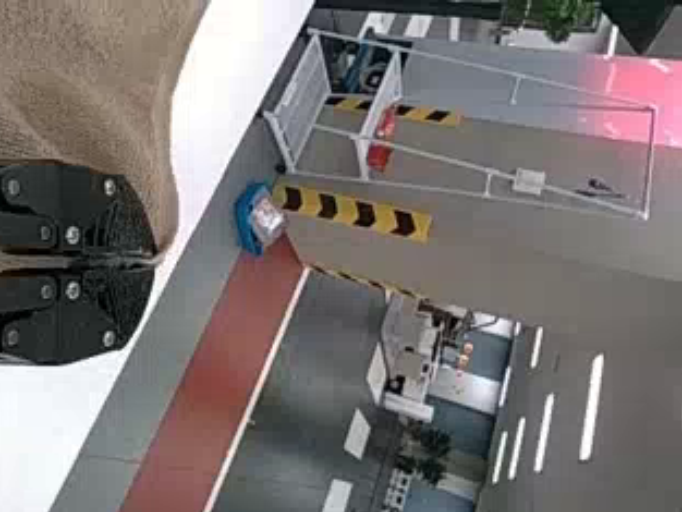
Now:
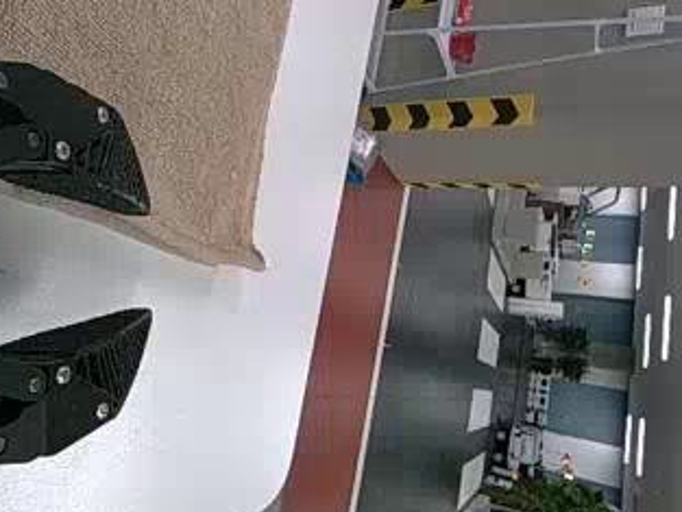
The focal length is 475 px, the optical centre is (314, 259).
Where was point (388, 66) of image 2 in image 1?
[310, 154]
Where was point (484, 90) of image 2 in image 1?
[390, 200]
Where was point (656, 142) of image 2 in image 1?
[523, 285]
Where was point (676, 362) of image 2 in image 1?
[520, 483]
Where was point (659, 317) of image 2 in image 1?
[512, 436]
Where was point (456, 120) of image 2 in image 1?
[360, 220]
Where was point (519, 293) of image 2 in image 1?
[396, 389]
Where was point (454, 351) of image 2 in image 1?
[321, 438]
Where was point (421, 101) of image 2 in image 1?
[333, 193]
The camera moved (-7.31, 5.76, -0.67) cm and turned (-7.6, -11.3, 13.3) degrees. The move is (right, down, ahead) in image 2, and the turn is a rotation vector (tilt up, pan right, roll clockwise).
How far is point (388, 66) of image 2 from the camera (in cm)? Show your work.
In image 1: (310, 154)
Lens distortion: small
With the camera's turn undone = (310, 154) rotated by (7.6, 11.3, -13.3) degrees = (373, 77)
Shift in x = 373 − 388 = -15 px
Pixels from centre = 373 − 314 = 59 px
Depth = (focal length × move right − pixels from centre × move ahead) / shift = (475 × (-7.31) − 59 × (-0.67)) / (-15) = (-3472.25 − (-39.53)) / (-15) = -3432.72 / (-15) = 228.8 cm
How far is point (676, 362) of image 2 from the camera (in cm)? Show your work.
In image 1: (520, 483)
Lens distortion: small
With the camera's turn undone = (520, 483) rotated by (7.6, 11.3, -13.3) degrees = (674, 365)
Shift in y = 365 − 362 = 3 px, too small to triangulate
Estimated depth ≈ 763.0 cm
